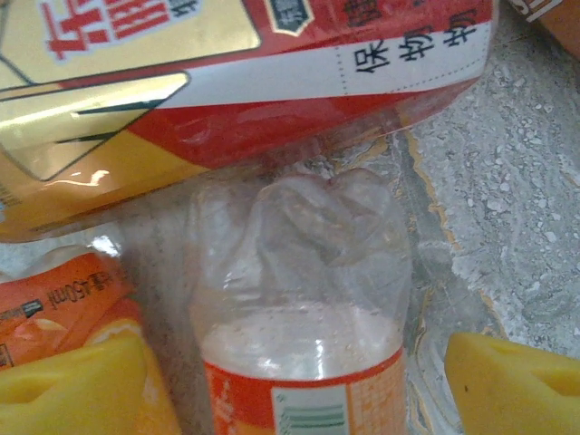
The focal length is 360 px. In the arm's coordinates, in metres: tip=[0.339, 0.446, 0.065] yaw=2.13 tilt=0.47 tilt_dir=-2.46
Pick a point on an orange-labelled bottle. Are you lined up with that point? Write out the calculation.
Orange-labelled bottle: at (64, 290)
Spot straight below the gripper: (295, 351)
Error right in the picture ≈ -0.060 m
Error up in the picture ≈ 0.017 m
Picture right, in the arm's axes = (cos(yaw), sin(yaw)) = (cos(2.13), sin(2.13)) = (-0.531, 0.848)
Picture up, in the arm's axes = (-sin(yaw), cos(yaw)) = (-0.848, -0.531)
Move = error right × picture right + error up × picture up = -0.060 × (-0.531, 0.848) + 0.017 × (-0.848, -0.531) = (0.017, -0.060) m
Target = tip + move = (0.339, 0.446) + (0.017, -0.060) = (0.356, 0.386) m
Length of the move = √(0.017² + (-0.060)²) = 0.062 m
Lined up (within 0.02 m)? 0.062 ≥ 0.02, so no
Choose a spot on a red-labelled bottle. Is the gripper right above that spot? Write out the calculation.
Red-labelled bottle: at (306, 349)
Spot straight below the gripper: (295, 351)
Error right in the picture ≈ 0.004 m
Error up in the picture ≈ 0.006 m
Picture right, in the arm's axes = (cos(yaw), sin(yaw)) = (cos(2.13), sin(2.13)) = (-0.531, 0.848)
Picture up, in the arm's axes = (-sin(yaw), cos(yaw)) = (-0.848, -0.531)
Move = error right × picture right + error up × picture up = 0.004 × (-0.531, 0.848) + 0.006 × (-0.848, -0.531) = (-0.007, 0.000) m
Target = tip + move = (0.339, 0.446) + (-0.007, 0.000) = (0.332, 0.446) m
Length of the move = √((-0.007)² + 0.000²) = 0.007 m
Lined up (within 0.02 m)? 0.007 < 0.02, so yes
